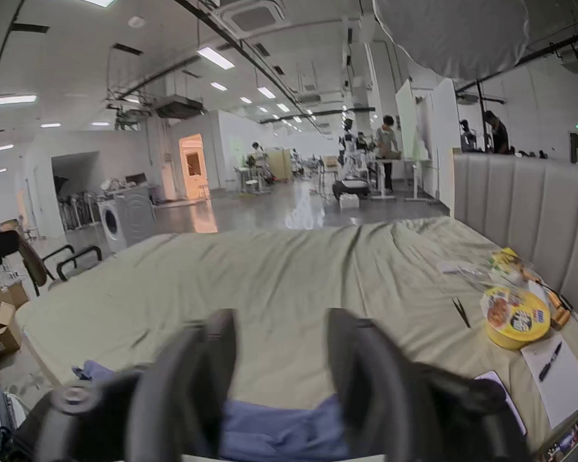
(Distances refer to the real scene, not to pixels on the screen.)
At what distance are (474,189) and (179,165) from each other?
328.80 inches

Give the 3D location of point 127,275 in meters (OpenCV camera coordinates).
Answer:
(-0.717, 0.210, 0.802)

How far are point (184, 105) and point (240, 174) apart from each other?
3.04 metres

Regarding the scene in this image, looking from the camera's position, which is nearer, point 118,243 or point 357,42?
point 118,243

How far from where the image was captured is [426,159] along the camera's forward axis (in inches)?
122.74

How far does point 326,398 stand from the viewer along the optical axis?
0.30m

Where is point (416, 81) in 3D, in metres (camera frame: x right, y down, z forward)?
(3.910, -4.427, 4.898)

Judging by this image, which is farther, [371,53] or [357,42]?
[357,42]

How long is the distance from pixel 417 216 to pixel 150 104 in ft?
26.66

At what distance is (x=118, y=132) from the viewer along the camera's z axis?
18.286ft

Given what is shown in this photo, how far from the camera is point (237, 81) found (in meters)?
6.53

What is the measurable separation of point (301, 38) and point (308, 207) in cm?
576.6

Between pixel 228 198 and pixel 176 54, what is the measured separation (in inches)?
199.58

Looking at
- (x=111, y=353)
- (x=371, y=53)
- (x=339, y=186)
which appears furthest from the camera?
(x=371, y=53)

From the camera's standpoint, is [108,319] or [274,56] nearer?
[108,319]

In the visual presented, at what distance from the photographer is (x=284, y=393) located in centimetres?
32.3

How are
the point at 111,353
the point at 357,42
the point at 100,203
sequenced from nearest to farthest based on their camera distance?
1. the point at 111,353
2. the point at 100,203
3. the point at 357,42

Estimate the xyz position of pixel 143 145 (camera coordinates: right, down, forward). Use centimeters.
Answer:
(-551.1, -317.3, 673.5)

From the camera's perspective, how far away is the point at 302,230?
1.16 m

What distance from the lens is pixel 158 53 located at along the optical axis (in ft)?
14.79

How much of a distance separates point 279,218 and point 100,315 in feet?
10.50

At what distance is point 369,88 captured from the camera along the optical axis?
5976 millimetres

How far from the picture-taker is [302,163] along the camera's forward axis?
7.05 m
